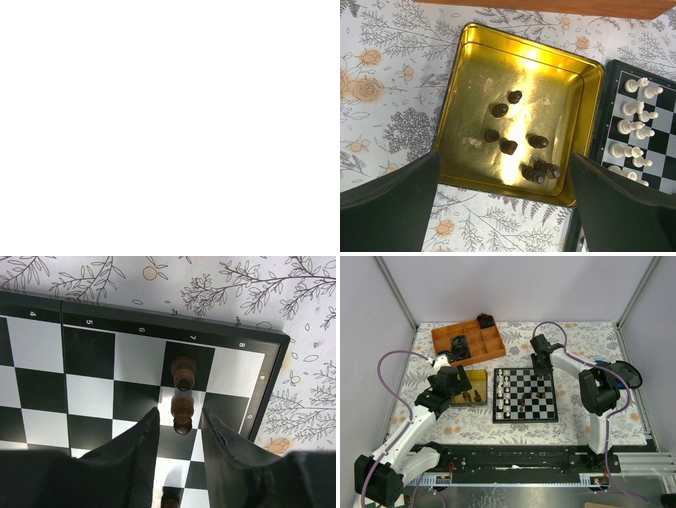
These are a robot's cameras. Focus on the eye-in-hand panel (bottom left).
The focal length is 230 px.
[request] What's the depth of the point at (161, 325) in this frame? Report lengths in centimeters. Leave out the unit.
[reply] 13.8
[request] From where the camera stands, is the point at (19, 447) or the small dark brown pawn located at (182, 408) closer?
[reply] small dark brown pawn located at (182, 408)
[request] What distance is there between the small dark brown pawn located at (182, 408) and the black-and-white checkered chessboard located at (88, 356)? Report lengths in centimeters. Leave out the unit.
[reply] 6.9
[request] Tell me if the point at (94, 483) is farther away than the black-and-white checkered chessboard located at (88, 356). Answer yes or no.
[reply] no
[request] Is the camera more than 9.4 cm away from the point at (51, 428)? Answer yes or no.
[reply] yes
